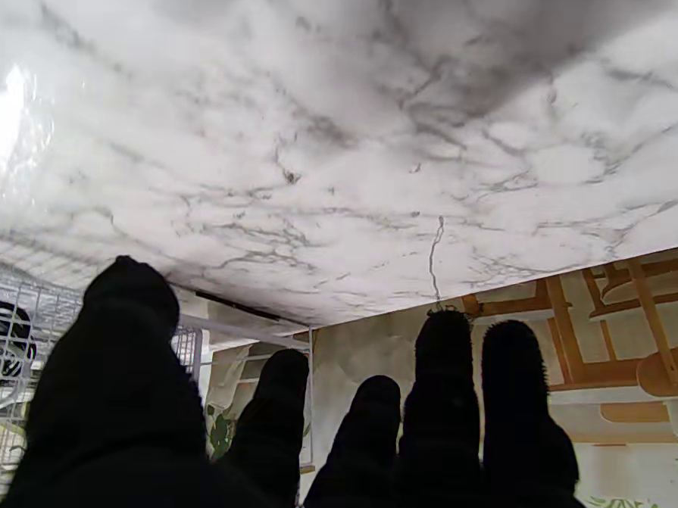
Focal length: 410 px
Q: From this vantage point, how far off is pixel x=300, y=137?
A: Approximately 0.190 meters.
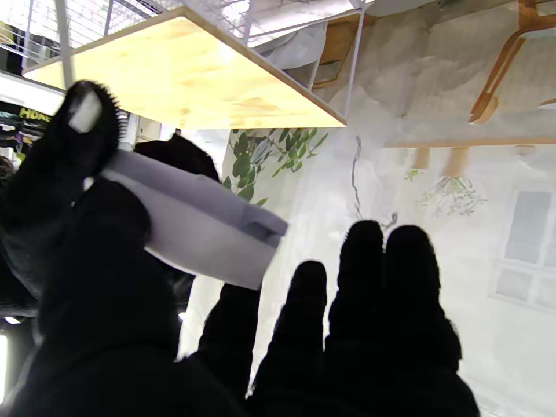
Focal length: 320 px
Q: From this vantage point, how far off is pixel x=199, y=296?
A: Approximately 0.959 meters.
